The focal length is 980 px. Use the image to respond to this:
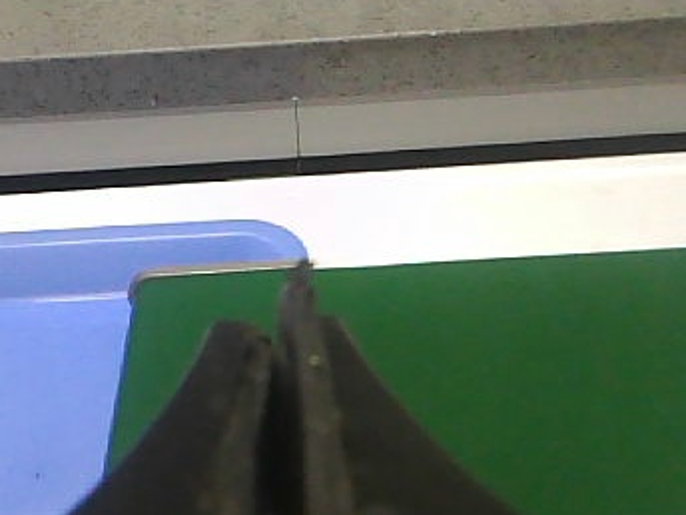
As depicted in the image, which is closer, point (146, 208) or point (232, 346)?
point (232, 346)

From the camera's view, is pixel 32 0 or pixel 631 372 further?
pixel 32 0

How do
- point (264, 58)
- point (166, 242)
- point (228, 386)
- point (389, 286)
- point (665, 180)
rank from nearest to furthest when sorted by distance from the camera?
point (228, 386) → point (389, 286) → point (166, 242) → point (264, 58) → point (665, 180)

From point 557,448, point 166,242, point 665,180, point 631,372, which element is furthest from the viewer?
point 665,180

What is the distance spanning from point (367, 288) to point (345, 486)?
1.138 feet

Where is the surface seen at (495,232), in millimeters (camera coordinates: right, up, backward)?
(86, 15, -565)

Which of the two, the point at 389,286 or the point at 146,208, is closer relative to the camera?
the point at 389,286

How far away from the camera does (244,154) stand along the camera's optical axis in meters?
0.609

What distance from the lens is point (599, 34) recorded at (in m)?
0.562

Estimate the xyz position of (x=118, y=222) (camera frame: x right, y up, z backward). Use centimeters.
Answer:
(-13.5, 2.1, -58.0)

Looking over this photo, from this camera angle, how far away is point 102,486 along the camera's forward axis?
0.267 ft

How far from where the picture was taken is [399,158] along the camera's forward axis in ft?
2.038

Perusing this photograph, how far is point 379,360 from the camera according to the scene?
39.6 cm

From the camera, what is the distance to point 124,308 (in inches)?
20.41

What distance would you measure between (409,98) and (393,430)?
51.2 centimetres

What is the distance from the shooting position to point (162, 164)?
61.0 centimetres

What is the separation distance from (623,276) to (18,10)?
0.398 m

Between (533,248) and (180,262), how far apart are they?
0.639ft

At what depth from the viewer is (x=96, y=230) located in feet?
1.716

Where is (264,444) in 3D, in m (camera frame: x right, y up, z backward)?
(-0.008, -0.019, -0.104)

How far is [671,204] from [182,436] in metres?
0.534

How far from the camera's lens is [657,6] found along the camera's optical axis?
0.564m

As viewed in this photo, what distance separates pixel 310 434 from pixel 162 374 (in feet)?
1.014
